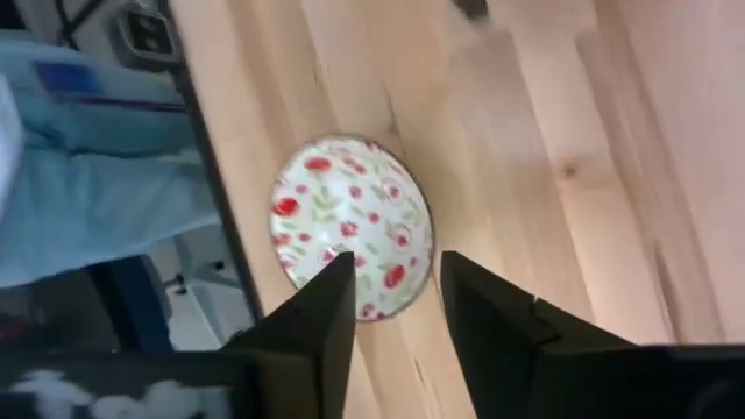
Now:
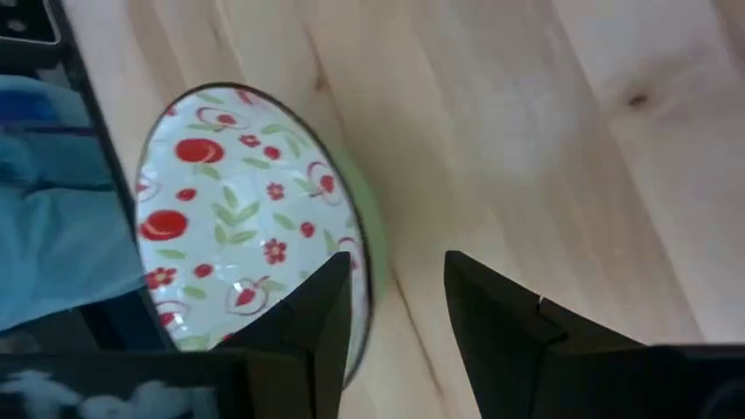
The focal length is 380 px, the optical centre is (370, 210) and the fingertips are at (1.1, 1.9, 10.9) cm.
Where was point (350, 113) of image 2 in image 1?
[412, 151]
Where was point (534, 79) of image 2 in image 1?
[520, 147]
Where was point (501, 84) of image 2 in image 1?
[502, 149]
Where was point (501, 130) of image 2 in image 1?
[499, 175]
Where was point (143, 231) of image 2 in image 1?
[274, 209]
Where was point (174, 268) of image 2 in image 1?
[289, 234]
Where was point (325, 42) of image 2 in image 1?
[400, 105]
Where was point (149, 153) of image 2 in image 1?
[290, 163]
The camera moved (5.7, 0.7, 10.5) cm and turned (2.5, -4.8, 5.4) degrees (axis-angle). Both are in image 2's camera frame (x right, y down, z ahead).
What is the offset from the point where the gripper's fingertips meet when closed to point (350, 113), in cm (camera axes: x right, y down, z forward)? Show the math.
Same point in image 1: (412, 151)
Lens distortion: small
Corrected for the turn = (412, 151) rotated by (-2.5, 4.8, -5.4) degrees = (439, 162)
Shift in x = 439 - 350 = 89 px
Pixels from centre = 439 - 370 = 69 px
Depth = (focal length * move right - pixels from centre * move ahead) / shift = (380 * 5.7 - 69 * 10.5) / 89 = (2166 - 724.5) / 89 = 1441.5 / 89 = 16.2 cm
Right of the camera = (x - centre x) * depth / focal length = (350 - 370) * 16.2 / 380 = -0.9 cm
Down from the camera = (y - centre y) * depth / focal length = (113 - 210) * 16.2 / 380 = -4.1 cm
From the fingertips = (right, down, depth) - fingertips = (-0.9, -4.1, 16.2) - (1.1, 1.9, 10.9) = (-2.0, -6.0, 5.3) cm
If I closed now, would that point be between the fingertips? no
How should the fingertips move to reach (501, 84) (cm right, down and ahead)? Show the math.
Same point in image 1: (502, 149)
Lens distortion: small
Corrected for the turn = (502, 149) rotated by (-2.5, 4.8, -5.4) degrees = (532, 150)
Shift in y = 150 - 84 = 66 px
Pixels from centre = 150 - 210 = -60 px
Depth = (focal length * move down - pixels from centre * move ahead) / shift = (380 * 0.7 - (-60) * 10.5) / 66 = (266 - (-630)) / 66 = 896 / 66 = 13.6 cm
Right of the camera = (x - centre x) * depth / focal length = (501 - 370) * 13.6 / 380 = 4.7 cm
Down from the camera = (y - centre y) * depth / focal length = (84 - 210) * 13.6 / 380 = -4.5 cm
From the fingertips = (right, down, depth) - fingertips = (4.7, -4.5, 13.6) - (1.1, 1.9, 10.9) = (3.6, -6.4, 2.7) cm
If I closed now, would that point be between the fingertips? no
